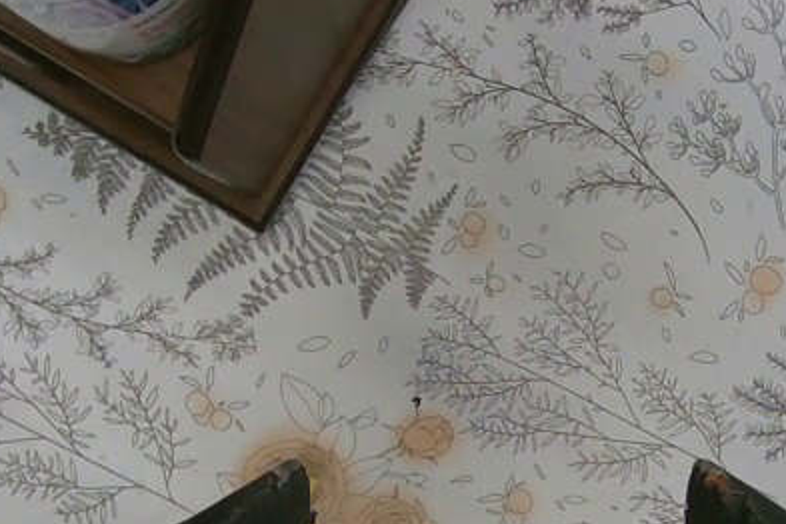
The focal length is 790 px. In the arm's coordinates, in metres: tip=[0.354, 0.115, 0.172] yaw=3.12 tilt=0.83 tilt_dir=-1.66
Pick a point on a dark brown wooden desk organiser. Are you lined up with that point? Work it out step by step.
Dark brown wooden desk organiser: at (229, 117)
Going straight down, the gripper lands at: (470, 408)
Error right in the picture ~ -0.068 m
Error up in the picture ~ 0.086 m
Picture right, in the arm's axes = (cos(yaw), sin(yaw)) = (cos(3.12), sin(3.12)) = (-1.000, 0.022)
Picture up, in the arm's axes = (-sin(yaw), cos(yaw)) = (-0.022, -1.000)
Move = error right * picture right + error up * picture up = -0.068 * (-1.000, 0.022) + 0.086 * (-0.022, -1.000) = (0.066, -0.087) m
Target = tip + move = (0.354, 0.115) + (0.066, -0.087) = (0.420, 0.028) m
Distance to move = sqrt(0.066**2 + (-0.087)**2) = 0.109 m
Lined up (within 0.02 m)? 0.109 >= 0.02, so no
